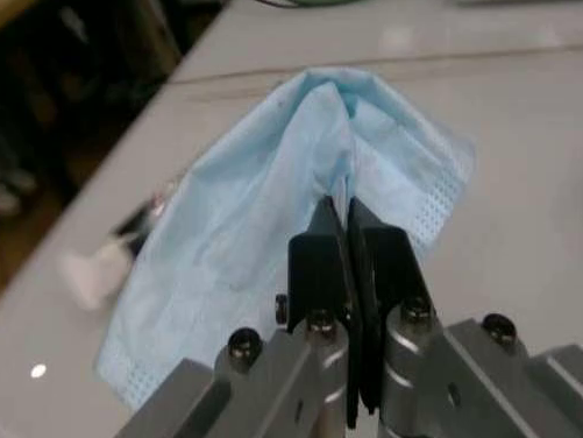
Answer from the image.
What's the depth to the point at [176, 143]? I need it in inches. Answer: 14.3 inches
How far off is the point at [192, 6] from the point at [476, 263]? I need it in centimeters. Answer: 288.2 centimeters
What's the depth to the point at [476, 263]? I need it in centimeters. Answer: 22.2 centimeters
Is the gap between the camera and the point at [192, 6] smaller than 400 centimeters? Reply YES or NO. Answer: YES
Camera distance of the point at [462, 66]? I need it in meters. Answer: 0.339 meters
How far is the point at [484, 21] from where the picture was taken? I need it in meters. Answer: 0.376 meters
